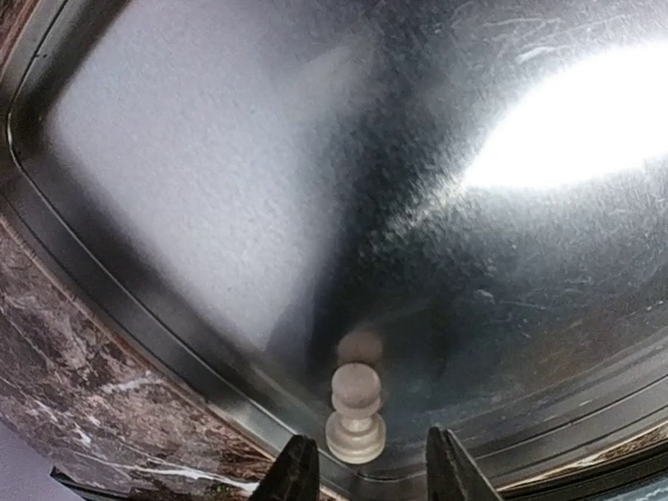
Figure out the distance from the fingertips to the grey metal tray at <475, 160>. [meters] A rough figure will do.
0.07
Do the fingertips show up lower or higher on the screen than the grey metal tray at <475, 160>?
lower
